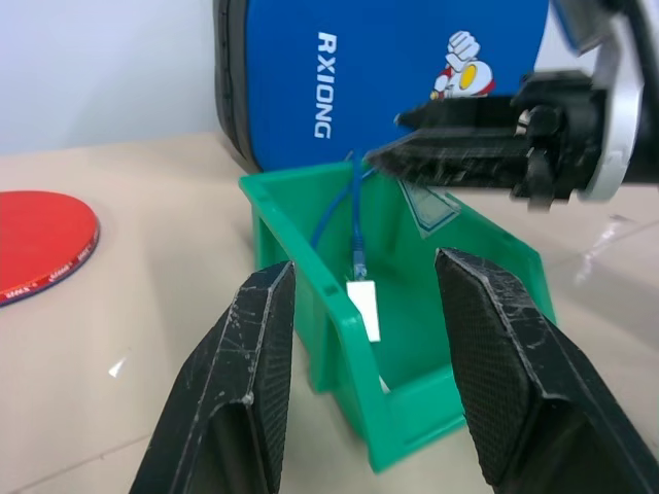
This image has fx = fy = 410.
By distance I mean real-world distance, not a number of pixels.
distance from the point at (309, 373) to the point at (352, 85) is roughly 281 millimetres
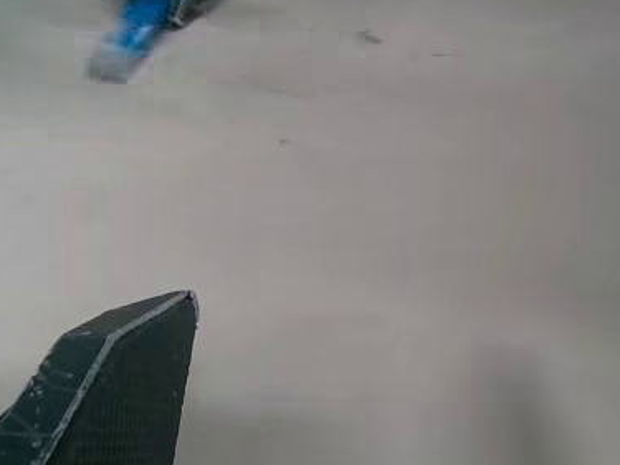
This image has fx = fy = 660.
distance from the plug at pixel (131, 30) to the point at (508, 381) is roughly 149 millimetres
